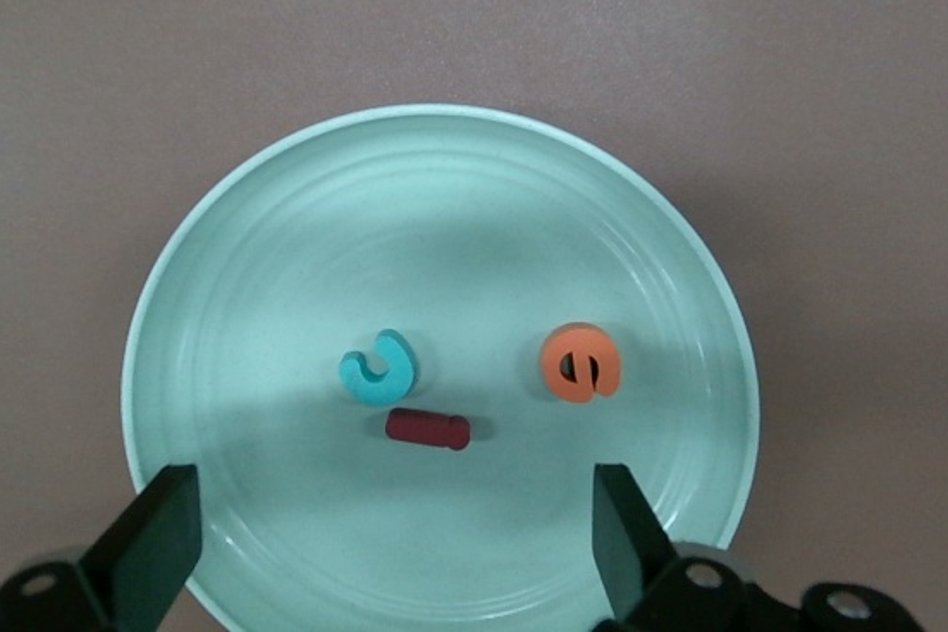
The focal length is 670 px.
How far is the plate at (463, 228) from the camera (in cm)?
20.5
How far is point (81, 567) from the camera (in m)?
0.111
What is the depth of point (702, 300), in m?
0.202
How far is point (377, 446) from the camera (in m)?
0.231
